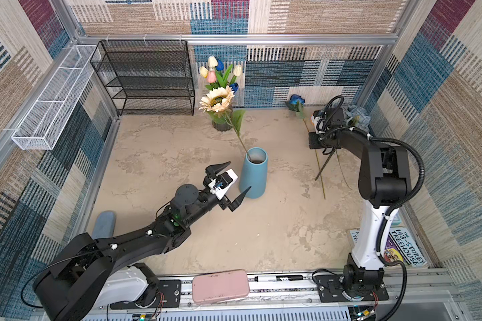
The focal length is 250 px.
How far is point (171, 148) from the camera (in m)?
1.093
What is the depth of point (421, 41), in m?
0.873
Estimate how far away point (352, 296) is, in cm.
71.9
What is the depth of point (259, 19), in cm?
93.6
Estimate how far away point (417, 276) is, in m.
0.790
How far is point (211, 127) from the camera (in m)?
1.157
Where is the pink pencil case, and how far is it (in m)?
(208, 288), 0.737 m
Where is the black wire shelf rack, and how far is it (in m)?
(140, 77), 1.130 m
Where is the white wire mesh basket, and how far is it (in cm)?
(62, 92), 101.8 cm
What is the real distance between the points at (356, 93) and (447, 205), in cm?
61.8
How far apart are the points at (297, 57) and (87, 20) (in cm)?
82.5
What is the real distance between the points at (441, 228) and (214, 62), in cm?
93.0
